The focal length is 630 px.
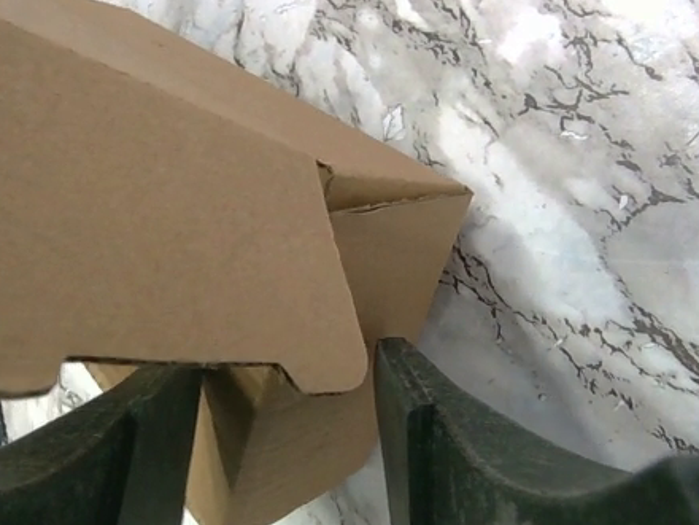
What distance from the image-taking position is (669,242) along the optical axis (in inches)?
5.74

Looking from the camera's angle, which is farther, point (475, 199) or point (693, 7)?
point (475, 199)

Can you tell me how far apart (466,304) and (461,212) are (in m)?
0.028

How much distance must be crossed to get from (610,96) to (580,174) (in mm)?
20

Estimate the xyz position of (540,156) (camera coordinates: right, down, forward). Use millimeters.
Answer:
(50, -28, 166)

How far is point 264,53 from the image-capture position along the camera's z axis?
23.5 centimetres

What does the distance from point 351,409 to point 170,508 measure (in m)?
0.059

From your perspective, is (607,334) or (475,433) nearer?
(475,433)

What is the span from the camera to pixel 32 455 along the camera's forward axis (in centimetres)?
7.5

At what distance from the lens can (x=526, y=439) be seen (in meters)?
0.086

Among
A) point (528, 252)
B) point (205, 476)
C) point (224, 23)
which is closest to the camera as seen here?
point (205, 476)

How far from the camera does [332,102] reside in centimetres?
21.2

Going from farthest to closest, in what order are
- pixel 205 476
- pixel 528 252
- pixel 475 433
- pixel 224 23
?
pixel 224 23
pixel 528 252
pixel 205 476
pixel 475 433

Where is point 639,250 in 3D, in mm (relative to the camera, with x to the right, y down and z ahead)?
(68, -3, 149)

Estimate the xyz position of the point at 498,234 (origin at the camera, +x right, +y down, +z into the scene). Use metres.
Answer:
(0.040, -0.007, 0.171)

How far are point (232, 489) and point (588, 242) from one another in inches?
4.02

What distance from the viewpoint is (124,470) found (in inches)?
3.30

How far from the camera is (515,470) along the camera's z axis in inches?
2.82

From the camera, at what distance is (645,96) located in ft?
0.499

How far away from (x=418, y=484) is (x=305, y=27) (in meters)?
0.175

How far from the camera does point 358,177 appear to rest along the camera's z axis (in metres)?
0.125

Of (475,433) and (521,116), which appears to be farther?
(521,116)

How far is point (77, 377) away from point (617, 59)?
259 mm
